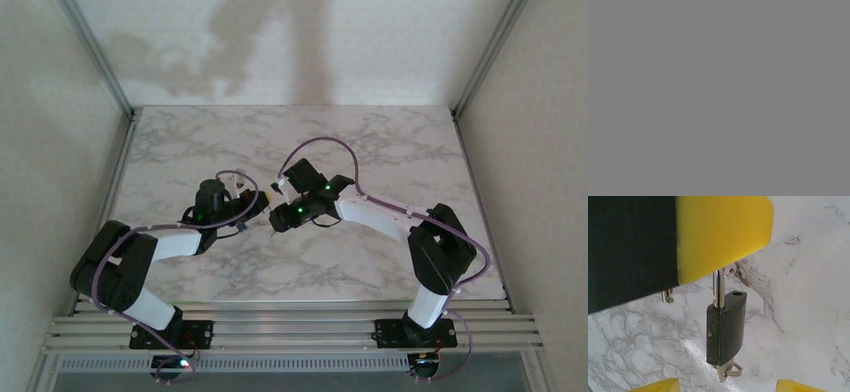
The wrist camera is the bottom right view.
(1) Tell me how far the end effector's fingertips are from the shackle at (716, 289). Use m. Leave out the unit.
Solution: 0.045
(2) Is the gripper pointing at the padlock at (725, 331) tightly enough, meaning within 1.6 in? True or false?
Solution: True.
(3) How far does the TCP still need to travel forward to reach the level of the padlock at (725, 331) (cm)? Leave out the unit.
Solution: 0.8
